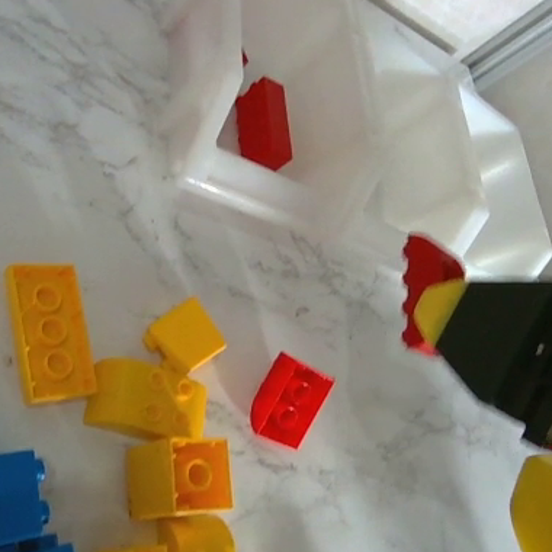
Prompt: How far above or below the gripper's pointing line is the bins near [340, 89] in the wrist camera image? A rough figure will do. Say it as you would aloud.
Response: Up eight millimetres.

Prompt: From the camera, how far is the held red lego near [427, 269]? A rough figure will do. Say it as you would aloud.
Response: Two hundred ninety-four millimetres.

Prompt: How far do I shift left or right to line up with the held red lego near [427, 269]? A rough figure will do. Say it as you would aloud.
Response: Right one hundred two millimetres.

Prompt: Sideways, where's the bins near [340, 89] compared to the fingertips? A rough figure will do. Say it as you would aloud.
Response: Right seventy-six millimetres.

Prompt: What's the camera's distance to the bins near [340, 89]? A rough figure will do. Say it as you would aloud.
Response: Three hundred ninety-seven millimetres.

